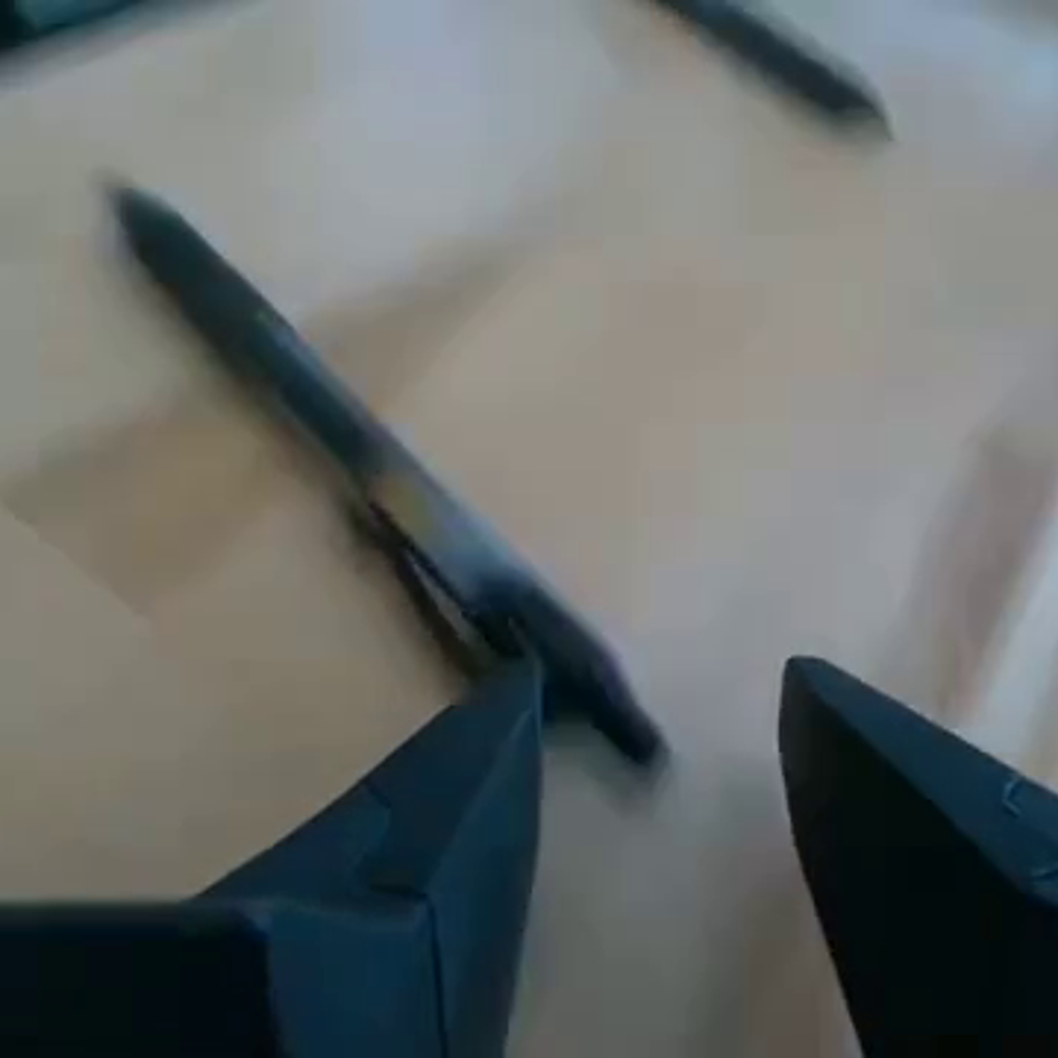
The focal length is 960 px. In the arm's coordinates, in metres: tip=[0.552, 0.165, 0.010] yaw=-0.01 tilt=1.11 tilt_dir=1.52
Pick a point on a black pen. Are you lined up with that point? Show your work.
Black pen: pixel (351, 445)
Going straight down, the gripper lands at: (656, 724)
Gap right in the image ≈ -0.042 m
Gap up in the image ≈ 0.042 m
Image right, in the arm's axes = (cos(yaw), sin(yaw)) = (cos(-0.01), sin(-0.01)) = (1.000, -0.010)
Image up, in the arm's axes = (-sin(yaw), cos(yaw)) = (0.010, 1.000)
Move = gap right · image right + gap up · image up = -0.042 · (1.000, -0.010) + 0.042 · (0.010, 1.000) = (-0.042, 0.042) m
Target = tip + move = (0.552, 0.165) + (-0.042, 0.042) = (0.510, 0.207) m
Length of the move = √((-0.042)² + 0.042²) = 0.059 m
Lined up (within 0.02 m)? 0.059 ≥ 0.02, so no
